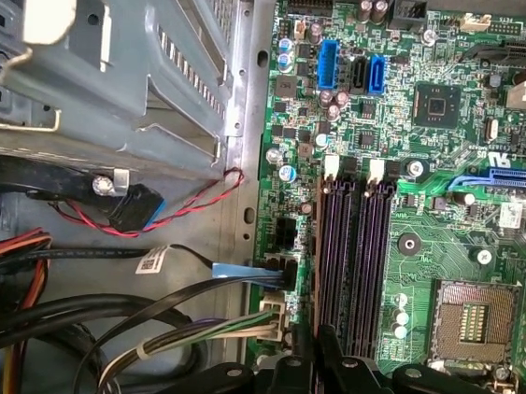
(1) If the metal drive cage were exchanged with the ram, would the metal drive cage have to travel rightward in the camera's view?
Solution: Yes.
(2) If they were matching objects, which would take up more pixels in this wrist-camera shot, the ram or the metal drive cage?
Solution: The metal drive cage.
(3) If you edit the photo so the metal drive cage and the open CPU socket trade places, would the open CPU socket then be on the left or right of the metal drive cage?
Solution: Left.
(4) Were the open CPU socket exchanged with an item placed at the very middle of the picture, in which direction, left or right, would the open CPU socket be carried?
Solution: Left.
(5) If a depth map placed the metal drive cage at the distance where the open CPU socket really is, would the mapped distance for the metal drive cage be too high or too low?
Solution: Too high.
